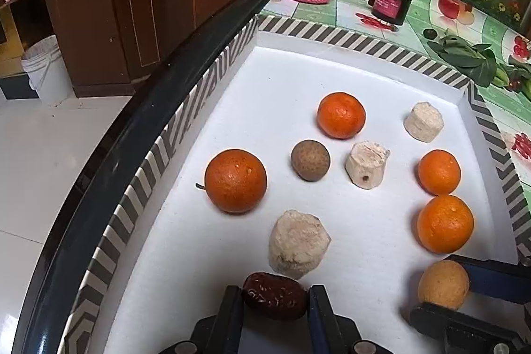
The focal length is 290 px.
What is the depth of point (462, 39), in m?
0.317
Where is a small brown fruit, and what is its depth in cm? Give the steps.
Pixel: (310, 158)
Opposite edges: (296, 145), (324, 173)
Size in pixels = √((324 - 296)² + (173 - 145)²) = 40 px
Physical size ≈ 2.2 cm
Distance from the camera = focal length × physical size / size in pixels = 290 × 2.2 / 40 = 15.9 cm
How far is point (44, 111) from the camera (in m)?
1.226
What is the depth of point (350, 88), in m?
0.225
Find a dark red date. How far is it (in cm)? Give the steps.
Pixel: (276, 296)
Opposite edges: (270, 317), (279, 275)
Size in pixels = √((279 - 270)² + (317 - 275)²) = 43 px
Physical size ≈ 1.8 cm
Distance from the camera = focal length × physical size / size in pixels = 290 × 1.8 / 43 = 12.1 cm
